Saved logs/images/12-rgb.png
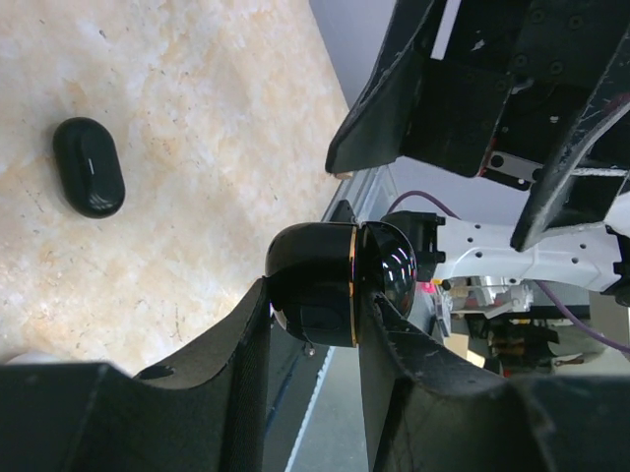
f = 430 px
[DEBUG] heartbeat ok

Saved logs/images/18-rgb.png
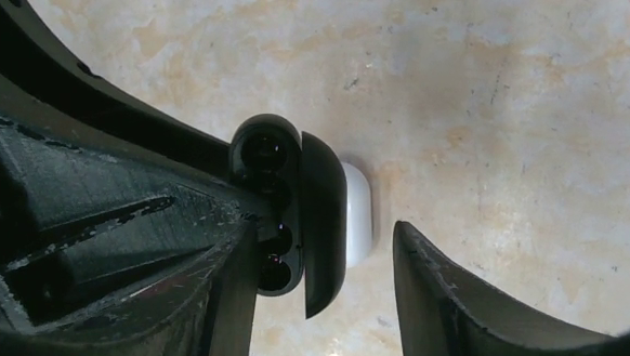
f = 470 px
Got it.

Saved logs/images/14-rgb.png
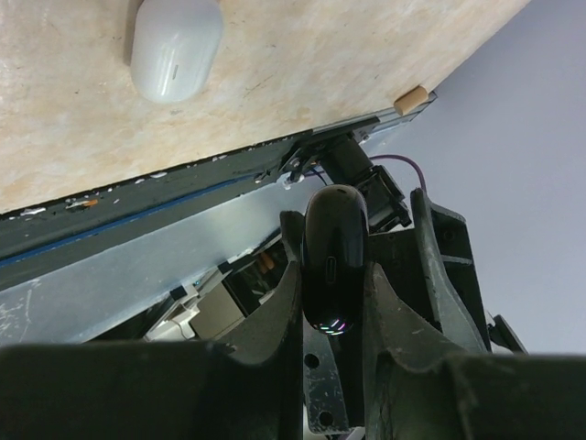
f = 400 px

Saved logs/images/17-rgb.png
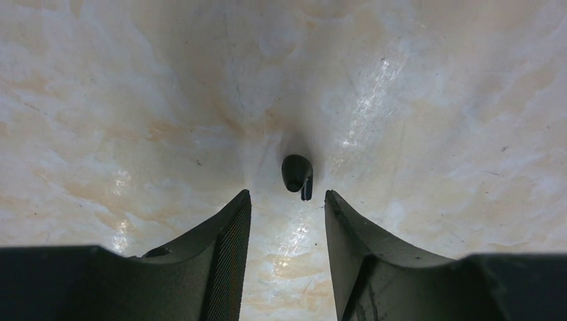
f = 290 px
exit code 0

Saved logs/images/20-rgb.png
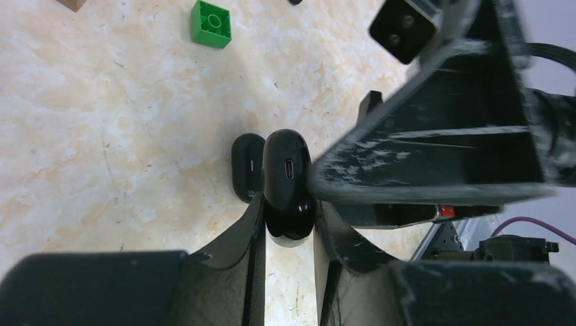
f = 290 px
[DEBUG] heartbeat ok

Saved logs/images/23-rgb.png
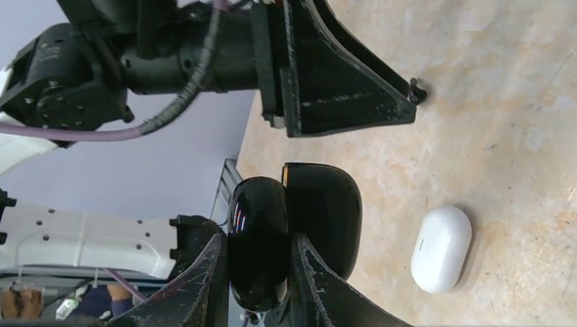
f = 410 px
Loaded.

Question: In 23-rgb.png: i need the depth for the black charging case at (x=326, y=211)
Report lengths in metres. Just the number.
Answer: 0.148

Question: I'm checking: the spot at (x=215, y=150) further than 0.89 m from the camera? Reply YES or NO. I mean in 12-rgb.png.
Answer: NO

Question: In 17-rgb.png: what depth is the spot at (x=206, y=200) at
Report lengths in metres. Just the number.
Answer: 0.164

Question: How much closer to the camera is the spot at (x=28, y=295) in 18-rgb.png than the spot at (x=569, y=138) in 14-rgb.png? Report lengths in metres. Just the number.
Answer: 0.474

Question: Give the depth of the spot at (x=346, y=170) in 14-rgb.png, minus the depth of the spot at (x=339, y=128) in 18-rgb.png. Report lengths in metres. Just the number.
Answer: 0.238

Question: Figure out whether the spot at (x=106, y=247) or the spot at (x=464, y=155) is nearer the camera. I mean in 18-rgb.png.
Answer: spot at (x=106, y=247)

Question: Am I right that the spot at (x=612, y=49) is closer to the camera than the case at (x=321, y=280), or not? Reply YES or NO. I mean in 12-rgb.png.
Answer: NO

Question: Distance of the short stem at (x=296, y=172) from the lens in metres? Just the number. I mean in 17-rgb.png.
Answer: 0.142

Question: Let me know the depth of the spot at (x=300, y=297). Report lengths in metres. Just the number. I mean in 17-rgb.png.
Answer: 0.221

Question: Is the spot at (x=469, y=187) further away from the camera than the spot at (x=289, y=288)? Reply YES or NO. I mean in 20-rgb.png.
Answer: NO

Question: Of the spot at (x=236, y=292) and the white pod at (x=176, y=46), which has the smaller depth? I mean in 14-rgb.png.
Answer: white pod at (x=176, y=46)

